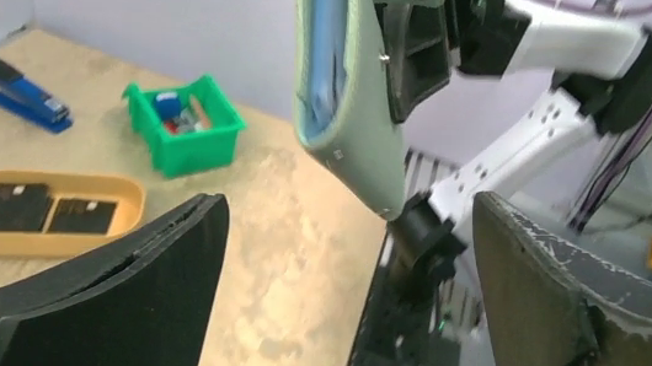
Depth estimate for the green bin, please.
Answer:
71.8 cm.
What's the actual width across the green bin?
Answer:
14.2 cm.
What's the camera depth reading for the tan oval tray?
Answer:
66.1 cm.
